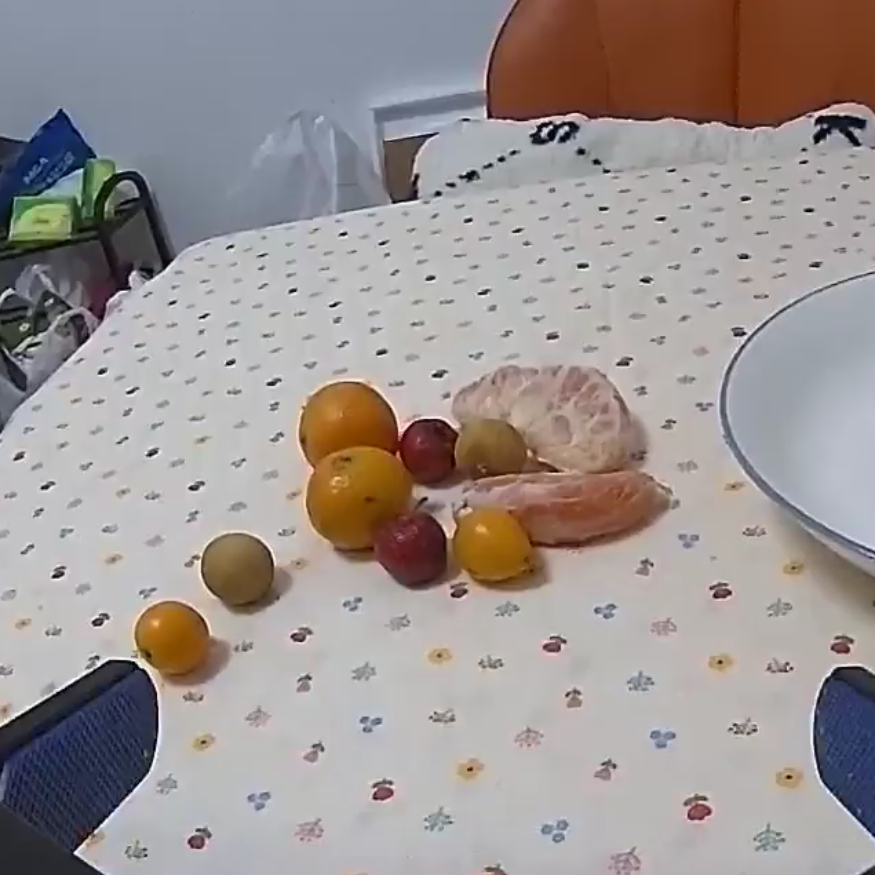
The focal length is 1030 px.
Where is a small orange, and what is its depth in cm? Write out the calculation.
Position in the image: (172, 635)
Opposite edges: (144, 610), (204, 670)
Size in pixels = sqrt((204 - 144)^2 + (670 - 610)^2) = 85 px
Real size ≈ 2.9 cm
Distance = focal length * real size / size in pixels = 1030 * 2.9 / 85 = 35.1 cm
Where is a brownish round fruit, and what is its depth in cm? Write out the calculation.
Position in the image: (239, 567)
Opposite edges: (223, 533), (254, 610)
Size in pixels = sqrt((254 - 223)^2 + (610 - 533)^2) = 83 px
Real size ≈ 3.0 cm
Distance = focal length * real size / size in pixels = 1030 * 3.0 / 83 = 37.2 cm
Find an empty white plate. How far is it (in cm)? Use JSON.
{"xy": [852, 371], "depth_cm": 38.6}
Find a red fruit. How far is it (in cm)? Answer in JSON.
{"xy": [411, 546], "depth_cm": 35.1}
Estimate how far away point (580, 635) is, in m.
0.320
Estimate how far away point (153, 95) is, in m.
1.950
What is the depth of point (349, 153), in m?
1.806
